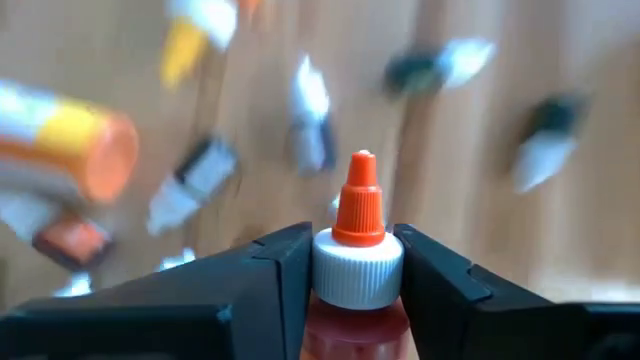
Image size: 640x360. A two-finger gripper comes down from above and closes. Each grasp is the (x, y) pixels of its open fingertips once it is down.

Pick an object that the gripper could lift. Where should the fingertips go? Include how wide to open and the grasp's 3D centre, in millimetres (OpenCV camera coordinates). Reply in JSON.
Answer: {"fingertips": [[425, 37], [435, 114]], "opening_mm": 39, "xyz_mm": [53, -53, 162]}

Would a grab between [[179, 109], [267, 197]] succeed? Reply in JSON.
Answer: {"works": true}

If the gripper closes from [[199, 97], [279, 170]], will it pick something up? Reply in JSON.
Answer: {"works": false, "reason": "slips"}

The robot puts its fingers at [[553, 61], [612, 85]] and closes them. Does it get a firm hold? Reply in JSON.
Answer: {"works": false, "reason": "misses"}

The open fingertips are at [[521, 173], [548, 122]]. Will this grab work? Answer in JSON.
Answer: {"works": false, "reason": "too_narrow"}

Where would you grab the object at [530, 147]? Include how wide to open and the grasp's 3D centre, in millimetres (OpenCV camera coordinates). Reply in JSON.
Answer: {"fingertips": [[502, 132], [562, 160]], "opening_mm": 38, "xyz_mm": [110, -19, 171]}

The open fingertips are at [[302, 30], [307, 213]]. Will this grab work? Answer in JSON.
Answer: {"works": true}

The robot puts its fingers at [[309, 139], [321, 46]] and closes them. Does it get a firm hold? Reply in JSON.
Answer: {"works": false, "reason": "finger_hits_object"}

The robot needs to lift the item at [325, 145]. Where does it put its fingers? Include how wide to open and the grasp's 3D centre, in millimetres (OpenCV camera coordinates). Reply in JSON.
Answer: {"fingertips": [[265, 128], [347, 116]], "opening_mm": 40, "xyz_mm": [-8, -28, 154]}

